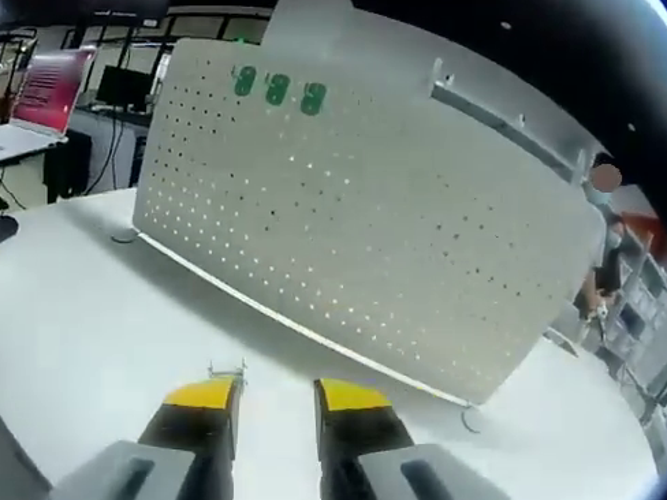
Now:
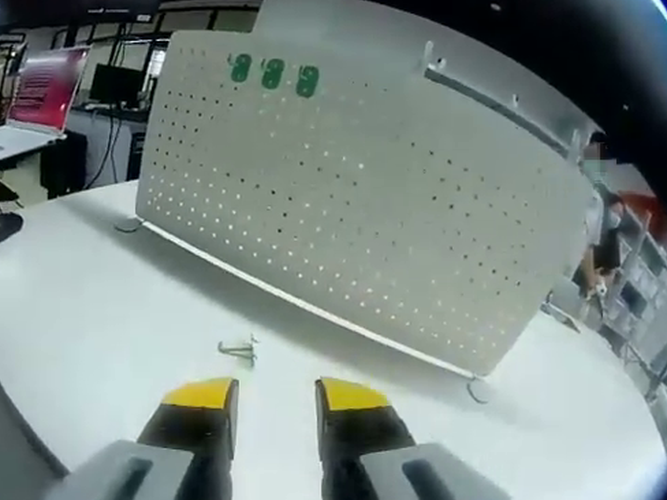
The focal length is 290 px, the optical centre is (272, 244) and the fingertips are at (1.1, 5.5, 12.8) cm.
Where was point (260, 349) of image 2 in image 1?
[251, 374]
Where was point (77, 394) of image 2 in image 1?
[67, 405]
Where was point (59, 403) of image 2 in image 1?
[49, 413]
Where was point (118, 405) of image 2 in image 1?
[108, 416]
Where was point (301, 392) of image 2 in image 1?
[298, 399]
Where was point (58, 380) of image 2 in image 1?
[48, 390]
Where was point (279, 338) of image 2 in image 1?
[271, 363]
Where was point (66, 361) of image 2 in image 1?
[56, 372]
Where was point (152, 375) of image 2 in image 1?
[141, 387]
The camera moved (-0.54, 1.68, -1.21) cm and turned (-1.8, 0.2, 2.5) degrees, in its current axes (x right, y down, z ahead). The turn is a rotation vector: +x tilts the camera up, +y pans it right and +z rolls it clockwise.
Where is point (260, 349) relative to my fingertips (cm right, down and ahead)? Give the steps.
Same point in image 1: (251, 374)
Lens distortion: too large to triangulate
Depth by eye ≈ 34.1 cm
Right of the camera ≈ -1.5 cm
Down from the camera ≈ 13.0 cm
From the fingertips = (right, down, depth) - fingertips = (-1.5, 13.0, 34.1) - (1.1, 5.5, 12.8) = (-2.6, 7.5, 21.3) cm
Would closing now pinch that exact spot? no
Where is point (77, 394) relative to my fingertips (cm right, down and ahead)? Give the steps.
Same point in image 1: (67, 405)
Lens distortion: too large to triangulate
Depth by eye ≈ 20.1 cm
Right of the camera ≈ -18.7 cm
Down from the camera ≈ 14.3 cm
From the fingertips = (right, down, depth) - fingertips = (-18.7, 14.3, 20.1) - (1.1, 5.5, 12.8) = (-19.8, 8.8, 7.3) cm
Would closing now pinch that exact spot? no
